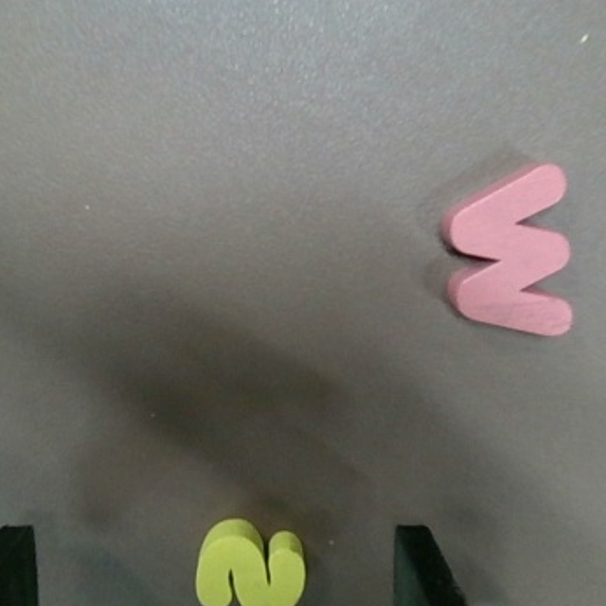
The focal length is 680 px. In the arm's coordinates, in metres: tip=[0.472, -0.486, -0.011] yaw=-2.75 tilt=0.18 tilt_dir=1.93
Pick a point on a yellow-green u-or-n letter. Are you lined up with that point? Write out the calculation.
Yellow-green u-or-n letter: at (266, 584)
Where the gripper would land: (215, 546)
Offset right in the picture ≈ 0.012 m
Offset up in the picture ≈ -0.002 m
Picture right, in the arm's axes = (cos(yaw), sin(yaw)) = (cos(-2.75), sin(-2.75)) = (-0.924, -0.382)
Picture up, in the arm's axes = (-sin(yaw), cos(yaw)) = (0.382, -0.924)
Move = offset right · picture right + offset up · picture up = 0.012 · (-0.924, -0.382) + (-0.002) · (0.382, -0.924) = (-0.012, -0.003) m
Target = tip + move = (0.472, -0.486) + (-0.012, -0.003) = (0.460, -0.489) m
Length of the move = √((-0.012)² + (-0.003)²) = 0.012 m
Lined up (within 0.02 m)? 0.012 < 0.02, so yes
